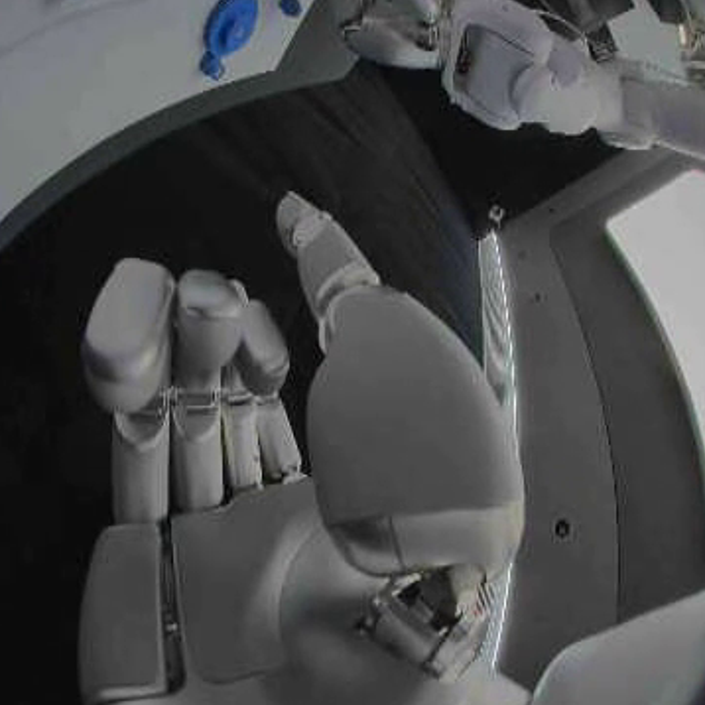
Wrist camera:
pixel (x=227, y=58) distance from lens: 19.3cm.
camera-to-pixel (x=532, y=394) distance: 142.1cm.
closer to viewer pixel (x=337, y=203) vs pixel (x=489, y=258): Pixel (x=337, y=203).
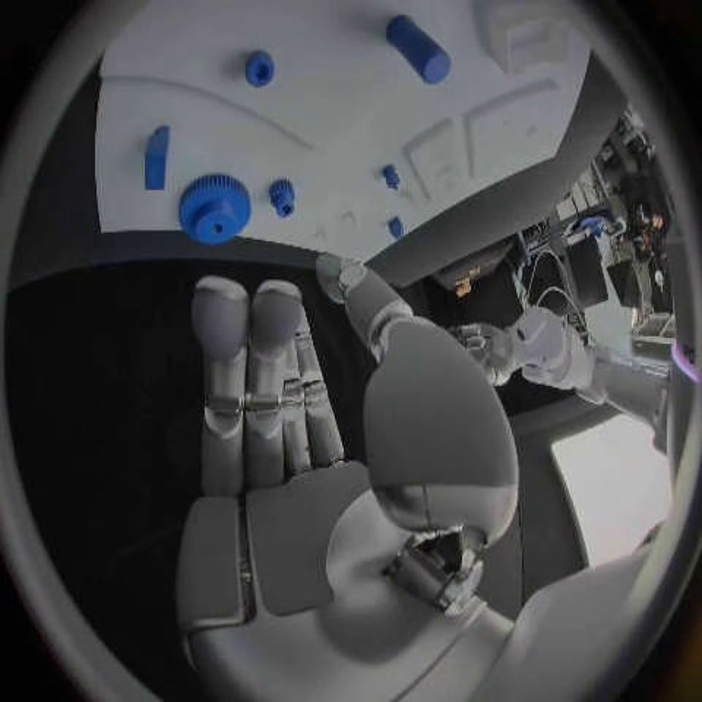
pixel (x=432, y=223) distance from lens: 31.1cm.
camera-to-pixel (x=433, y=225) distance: 32.4cm.
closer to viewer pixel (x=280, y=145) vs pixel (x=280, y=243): Pixel (x=280, y=145).
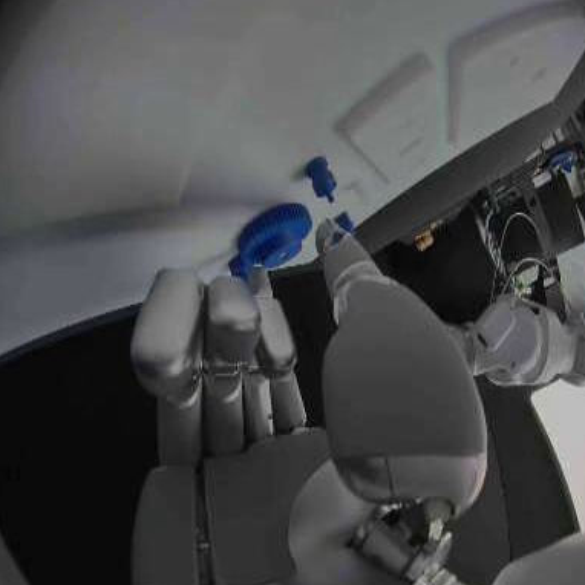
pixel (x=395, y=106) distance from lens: 7.6cm.
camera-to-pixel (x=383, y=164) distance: 12.8cm.
